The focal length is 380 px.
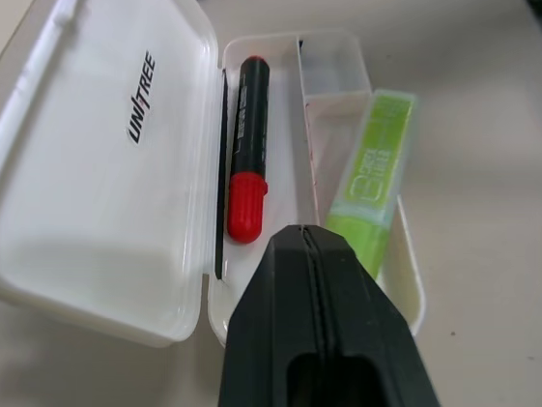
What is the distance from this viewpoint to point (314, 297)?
0.217 feet

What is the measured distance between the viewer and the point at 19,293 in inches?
3.44

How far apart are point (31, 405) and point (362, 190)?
0.521ft

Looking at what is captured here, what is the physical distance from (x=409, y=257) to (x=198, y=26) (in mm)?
178

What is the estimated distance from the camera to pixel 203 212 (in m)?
0.170

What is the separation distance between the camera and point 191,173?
18.0 cm

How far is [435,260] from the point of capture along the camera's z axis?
6.46 inches

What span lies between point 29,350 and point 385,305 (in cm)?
15.9

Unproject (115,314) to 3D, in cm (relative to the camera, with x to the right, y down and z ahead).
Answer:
(-4.5, 3.2, 11.0)

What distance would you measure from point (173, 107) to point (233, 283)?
8.7 centimetres

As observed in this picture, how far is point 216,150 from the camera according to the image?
192 millimetres

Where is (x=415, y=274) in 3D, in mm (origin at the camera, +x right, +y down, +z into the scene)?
(58, 28, 152)

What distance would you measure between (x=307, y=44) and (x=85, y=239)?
190 mm

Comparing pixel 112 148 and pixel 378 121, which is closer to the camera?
pixel 112 148

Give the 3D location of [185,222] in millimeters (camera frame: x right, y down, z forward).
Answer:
(-37, 8, 165)

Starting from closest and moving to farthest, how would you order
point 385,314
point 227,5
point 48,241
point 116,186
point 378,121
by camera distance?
point 385,314, point 48,241, point 116,186, point 378,121, point 227,5

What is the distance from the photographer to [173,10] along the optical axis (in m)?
0.209

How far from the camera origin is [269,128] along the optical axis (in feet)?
0.704

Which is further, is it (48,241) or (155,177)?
(155,177)

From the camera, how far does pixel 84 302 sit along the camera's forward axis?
10.3 centimetres

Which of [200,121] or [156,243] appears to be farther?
[200,121]

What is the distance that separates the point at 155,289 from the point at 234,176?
0.069 metres

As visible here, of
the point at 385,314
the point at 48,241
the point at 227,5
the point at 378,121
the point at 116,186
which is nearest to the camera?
the point at 385,314
